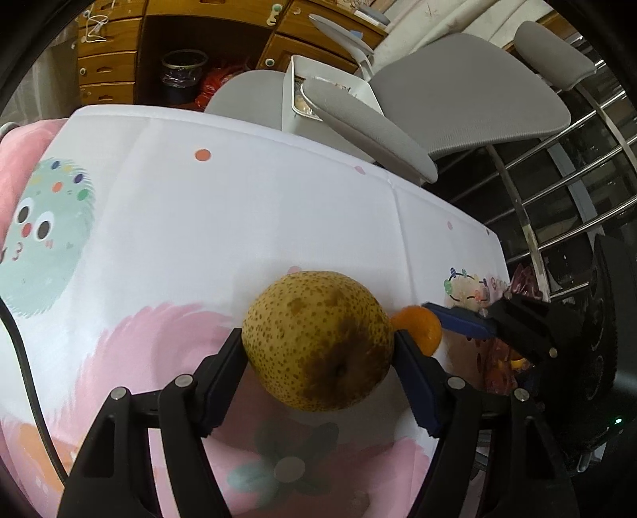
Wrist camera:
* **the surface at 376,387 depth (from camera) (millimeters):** 98
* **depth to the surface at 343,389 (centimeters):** 9
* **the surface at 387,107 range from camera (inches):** 20
